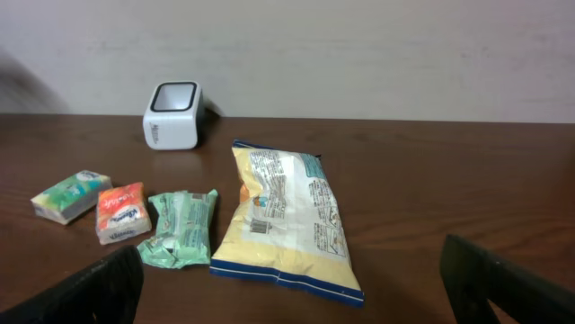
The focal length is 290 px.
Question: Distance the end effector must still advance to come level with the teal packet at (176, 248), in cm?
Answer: Close to 14 cm.

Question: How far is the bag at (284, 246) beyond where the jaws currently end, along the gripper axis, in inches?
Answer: Roughly 5 in.

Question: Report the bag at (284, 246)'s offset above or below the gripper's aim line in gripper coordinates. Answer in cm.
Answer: The TCP, moving up or down in the gripper frame to center on the bag at (284, 246), needs to go 10 cm down.

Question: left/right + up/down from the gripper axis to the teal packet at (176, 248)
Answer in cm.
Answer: You'd move 10 cm to the left and 12 cm down.

